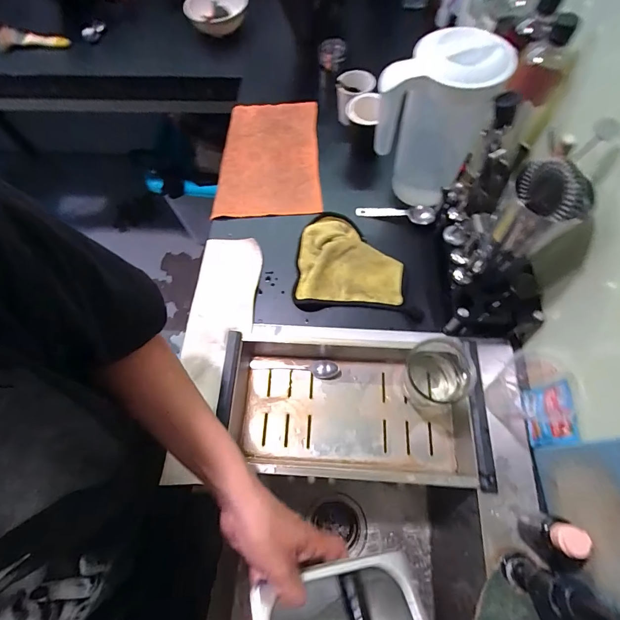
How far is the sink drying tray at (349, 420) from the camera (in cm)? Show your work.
Opposite edges: (244, 413), (454, 426)
Real size ≈ 31.6 cm
Apparent size = sqrt((454 - 244)^2 + (426 - 413)^2) = 210 px
Focal length ≈ 350 px
Distance = focal length * real size / apparent size = 350 * 31.6 / 210 = 52.7 cm
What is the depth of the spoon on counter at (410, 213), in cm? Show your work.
Opposite edges: (356, 208), (435, 218)
Real size ≈ 14.5 cm
Apparent size = sqrt((435 - 356)^2 + (218 - 208)^2) = 80 px
Distance = focal length * real size / apparent size = 350 * 14.5 / 80 = 63.4 cm
